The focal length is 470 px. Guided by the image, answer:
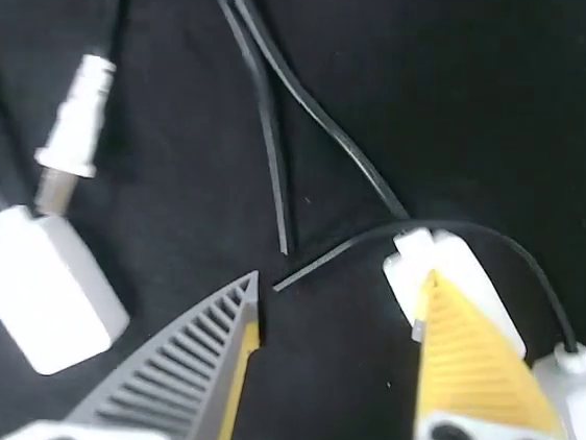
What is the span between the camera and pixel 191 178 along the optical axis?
167 millimetres

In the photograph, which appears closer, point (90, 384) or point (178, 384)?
point (178, 384)

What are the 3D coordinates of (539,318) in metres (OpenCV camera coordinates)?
(0.092, 0.037, 0.180)

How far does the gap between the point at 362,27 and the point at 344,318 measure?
10.4 centimetres

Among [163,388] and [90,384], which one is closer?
[163,388]

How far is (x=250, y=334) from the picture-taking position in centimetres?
11.5

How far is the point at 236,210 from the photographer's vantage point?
6.67 inches

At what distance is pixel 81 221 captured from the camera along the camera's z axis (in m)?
0.169

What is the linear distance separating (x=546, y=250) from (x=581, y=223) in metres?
0.015

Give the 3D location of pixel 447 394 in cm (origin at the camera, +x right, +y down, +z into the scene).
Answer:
(2.8, 3.2, 8.8)

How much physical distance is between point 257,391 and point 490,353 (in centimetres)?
10.8

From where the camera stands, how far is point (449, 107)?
165mm

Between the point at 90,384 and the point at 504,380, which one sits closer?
the point at 504,380

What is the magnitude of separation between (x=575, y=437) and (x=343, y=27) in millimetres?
156

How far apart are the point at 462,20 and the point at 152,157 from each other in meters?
0.116

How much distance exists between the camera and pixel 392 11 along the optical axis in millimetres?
159

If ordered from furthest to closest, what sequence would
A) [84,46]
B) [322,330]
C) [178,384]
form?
[322,330], [84,46], [178,384]

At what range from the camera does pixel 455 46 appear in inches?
6.37

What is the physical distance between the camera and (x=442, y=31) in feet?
0.528

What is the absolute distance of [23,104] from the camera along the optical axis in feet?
0.529

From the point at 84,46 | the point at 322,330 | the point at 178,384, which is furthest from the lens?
the point at 322,330

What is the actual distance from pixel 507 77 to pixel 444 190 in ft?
0.143

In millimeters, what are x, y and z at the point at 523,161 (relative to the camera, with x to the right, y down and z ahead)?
(82, -21, 169)
